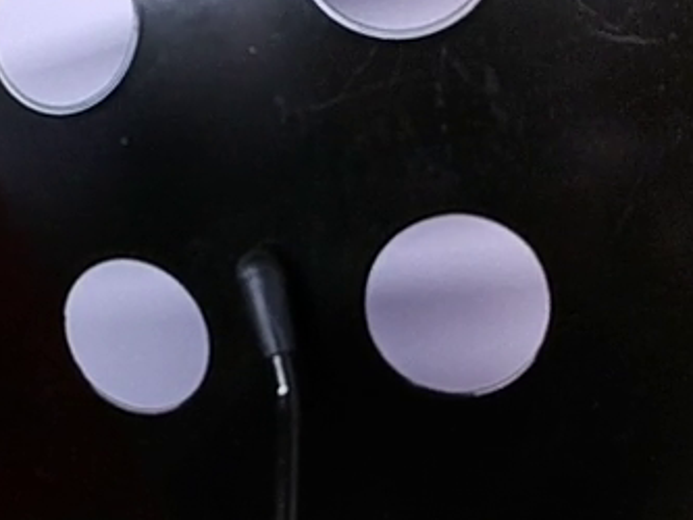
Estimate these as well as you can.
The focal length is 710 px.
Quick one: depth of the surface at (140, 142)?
approximately 8.5 cm

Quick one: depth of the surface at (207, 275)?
approximately 8.9 cm

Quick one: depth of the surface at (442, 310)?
approximately 8.4 cm

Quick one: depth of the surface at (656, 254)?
approximately 7.7 cm

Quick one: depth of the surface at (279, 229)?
approximately 8.5 cm

